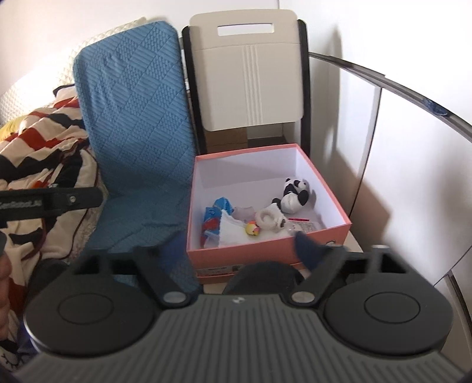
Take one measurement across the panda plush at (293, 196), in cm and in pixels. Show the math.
Physical size ~ 6.8 cm
Endpoints: (283, 190), (305, 204)
Size in the image = sqrt((305 - 283)**2 + (204 - 190)**2) = 26 px
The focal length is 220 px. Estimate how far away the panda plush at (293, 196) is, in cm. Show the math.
Distance = focal length * physical size / size in the image = 220 * 6.8 / 26 = 57.5 cm
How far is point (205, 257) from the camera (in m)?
0.362
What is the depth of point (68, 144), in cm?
57.5
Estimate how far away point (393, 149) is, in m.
0.403
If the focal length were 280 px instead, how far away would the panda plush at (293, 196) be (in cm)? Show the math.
Distance = focal length * physical size / size in the image = 280 * 6.8 / 26 = 73.2 cm
